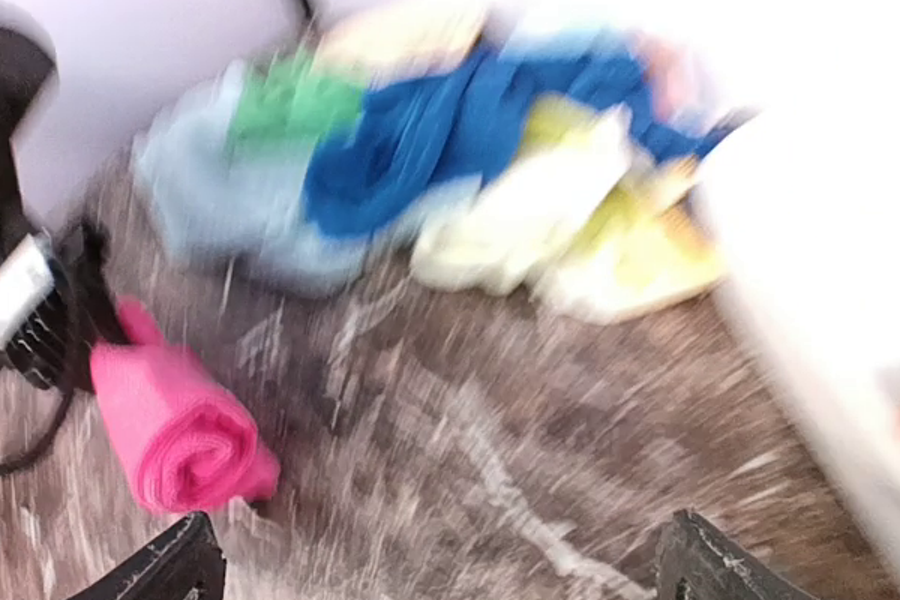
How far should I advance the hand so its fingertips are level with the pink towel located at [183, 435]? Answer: Estimated 88 mm.
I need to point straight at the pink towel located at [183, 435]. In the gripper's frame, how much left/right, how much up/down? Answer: Move 110 mm left and 55 mm down.
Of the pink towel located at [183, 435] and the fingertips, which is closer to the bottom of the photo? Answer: The fingertips are closer to the bottom edge than the pink towel located at [183, 435].
